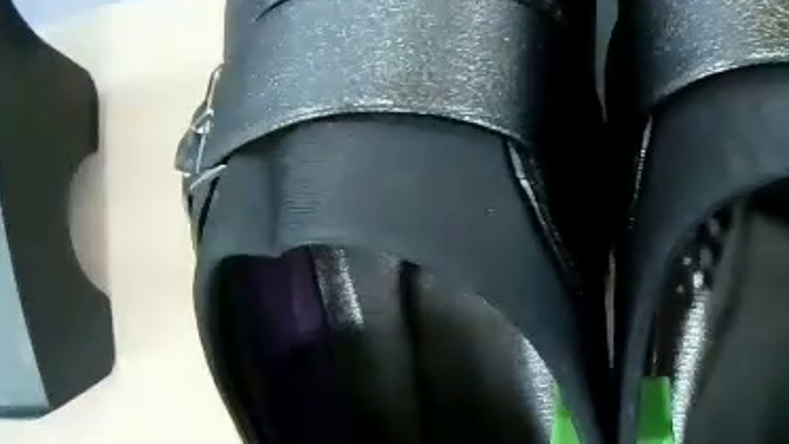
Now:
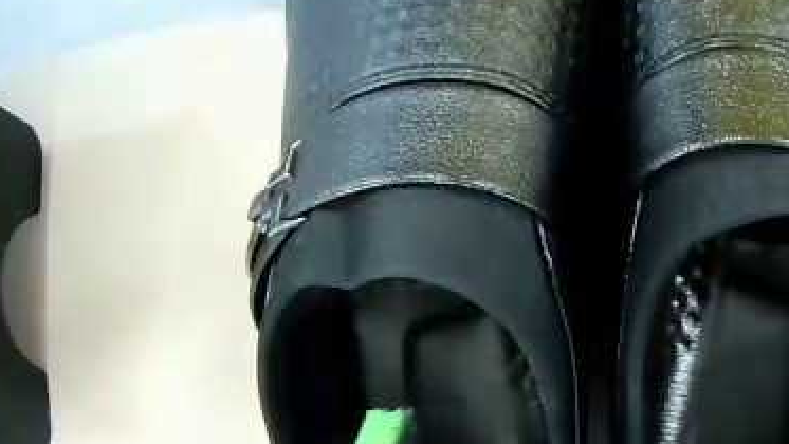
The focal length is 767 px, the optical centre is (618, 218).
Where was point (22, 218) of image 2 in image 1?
[83, 155]
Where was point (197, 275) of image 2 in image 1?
hidden
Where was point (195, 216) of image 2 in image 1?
hidden
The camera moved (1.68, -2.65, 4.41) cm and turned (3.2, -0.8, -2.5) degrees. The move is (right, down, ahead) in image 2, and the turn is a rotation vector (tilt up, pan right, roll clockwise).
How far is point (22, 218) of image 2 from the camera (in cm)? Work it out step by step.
Same point in image 1: (83, 155)
Lens distortion: too large to triangulate
Depth by eye ≈ 29.8 cm
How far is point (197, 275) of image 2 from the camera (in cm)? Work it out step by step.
Same point in image 1: hidden, so can't triangulate
Depth by eye ≈ 30.8 cm
